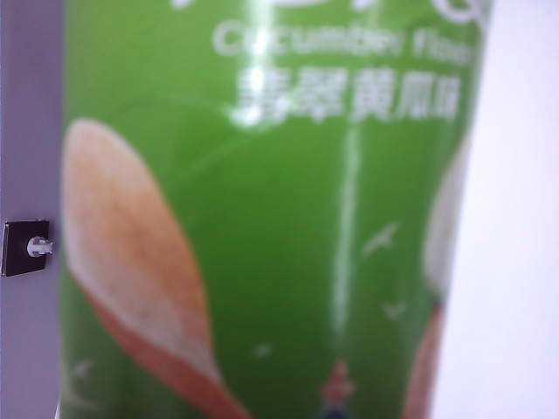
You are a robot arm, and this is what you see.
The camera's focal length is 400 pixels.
Seen from the camera, pixel (492, 183) lies at a depth of 0.237 m.
The 3D distance between pixel (513, 216) and pixel (542, 404) comes to 0.112 m.
The depth of pixel (500, 168) is 0.236 m.
From the lens, pixel (495, 334) is about 0.237 m away.
Looking through the camera, pixel (542, 404) is about 0.231 m away.
A string stretched from pixel (495, 334) to pixel (490, 379) would measure 0.027 m.
The estimated depth of pixel (513, 216) from the camera is 0.235 m.
The image puts pixel (490, 379) at a depth of 0.237 m.
